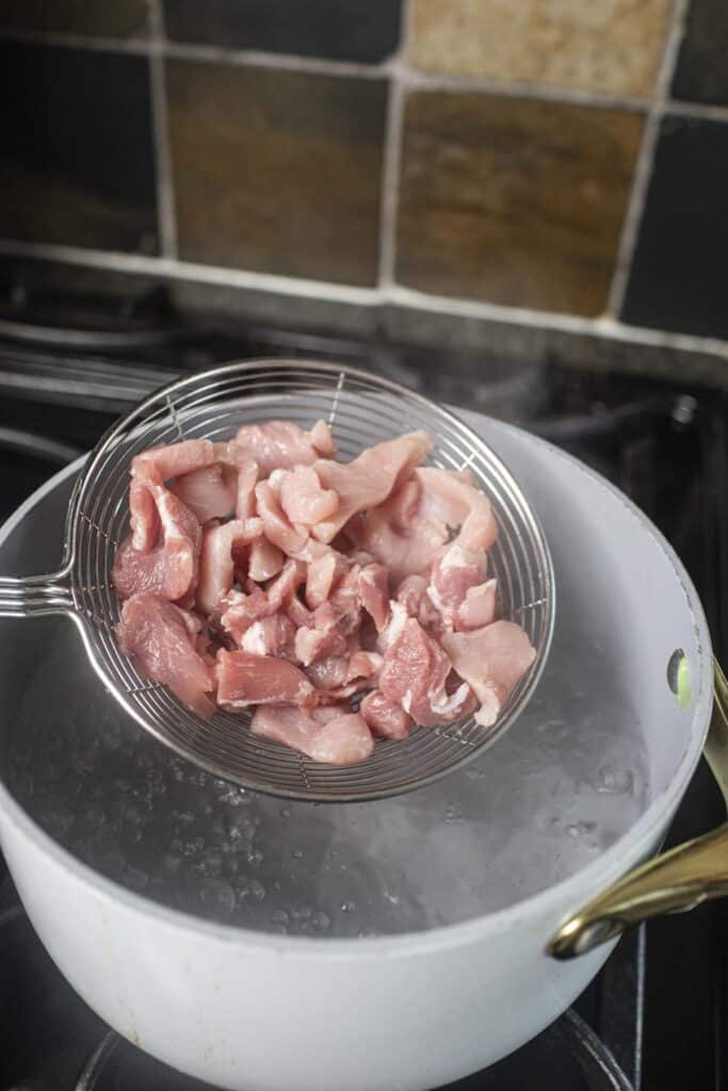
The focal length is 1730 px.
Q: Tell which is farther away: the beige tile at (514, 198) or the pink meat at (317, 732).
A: the beige tile
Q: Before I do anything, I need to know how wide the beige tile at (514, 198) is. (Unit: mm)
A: around 96 mm
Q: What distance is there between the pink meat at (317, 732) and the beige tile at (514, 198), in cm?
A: around 28.9 cm
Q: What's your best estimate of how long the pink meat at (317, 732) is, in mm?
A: around 39 mm
